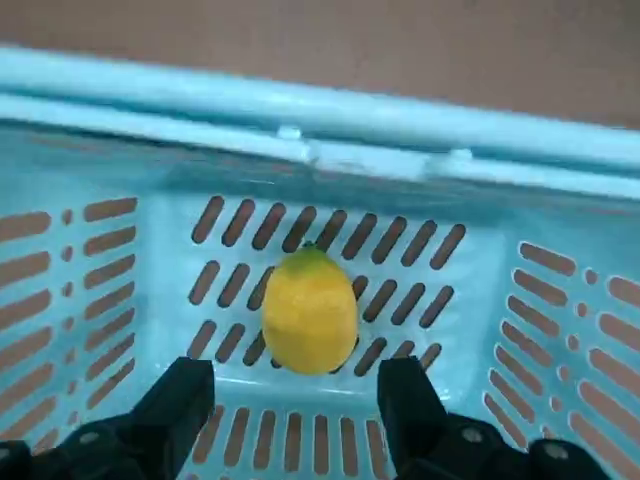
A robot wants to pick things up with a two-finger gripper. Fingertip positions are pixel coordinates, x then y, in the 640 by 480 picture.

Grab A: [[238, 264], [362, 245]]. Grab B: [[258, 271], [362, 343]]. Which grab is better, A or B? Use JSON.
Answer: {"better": "B", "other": "slips"}

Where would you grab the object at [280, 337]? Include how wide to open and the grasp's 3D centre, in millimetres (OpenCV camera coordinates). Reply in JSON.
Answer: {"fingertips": [[247, 314], [369, 297]], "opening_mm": 85, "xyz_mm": [-10, 42, 265]}

